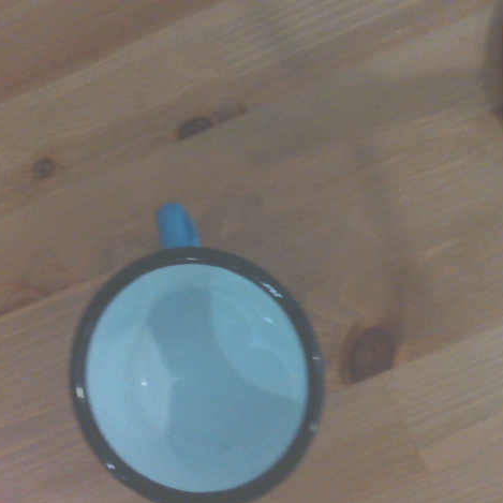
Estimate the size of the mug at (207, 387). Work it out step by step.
Physical size ≈ 9.2 cm
Edge pixels: (92, 300), (300, 458)
Apparent size = sqrt((300 - 92)^2 + (458 - 300)^2) = 261 px
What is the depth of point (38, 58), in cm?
33.7
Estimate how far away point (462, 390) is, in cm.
29.5
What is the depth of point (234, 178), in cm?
31.8
